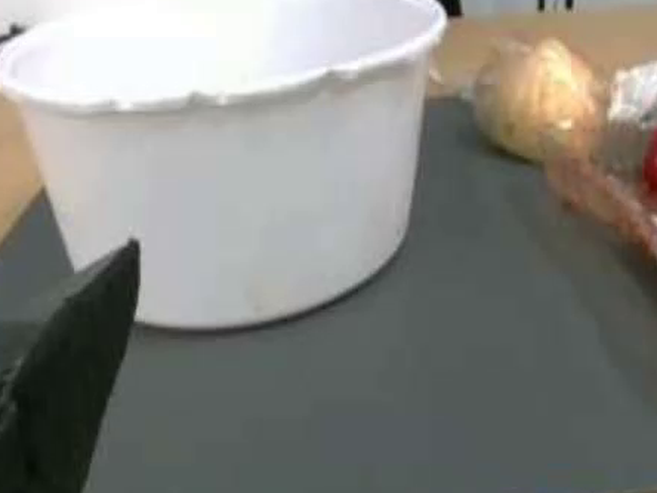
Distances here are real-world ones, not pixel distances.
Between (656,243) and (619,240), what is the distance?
65mm

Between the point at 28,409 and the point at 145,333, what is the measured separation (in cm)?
26.9

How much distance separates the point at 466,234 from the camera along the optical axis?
0.40 m

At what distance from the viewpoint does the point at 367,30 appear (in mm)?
445

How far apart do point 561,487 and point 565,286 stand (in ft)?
0.39

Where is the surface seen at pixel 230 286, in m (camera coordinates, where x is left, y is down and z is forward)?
(0.045, 0.014, 0.336)

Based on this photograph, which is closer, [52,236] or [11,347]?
[11,347]

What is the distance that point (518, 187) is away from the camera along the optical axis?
0.45 meters

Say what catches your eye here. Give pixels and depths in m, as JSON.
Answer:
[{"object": "bowl", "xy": [241, 139], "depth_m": 0.306}]

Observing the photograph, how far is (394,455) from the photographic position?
274mm

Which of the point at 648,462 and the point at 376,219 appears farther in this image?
the point at 376,219

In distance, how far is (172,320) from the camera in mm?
349

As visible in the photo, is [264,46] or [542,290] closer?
[542,290]

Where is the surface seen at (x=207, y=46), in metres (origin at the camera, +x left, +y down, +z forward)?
(0.080, -0.100, 0.492)

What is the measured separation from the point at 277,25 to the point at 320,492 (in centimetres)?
28.8

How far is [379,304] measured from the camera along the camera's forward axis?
0.36m

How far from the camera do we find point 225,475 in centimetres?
27.5

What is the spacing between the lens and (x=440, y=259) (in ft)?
1.27
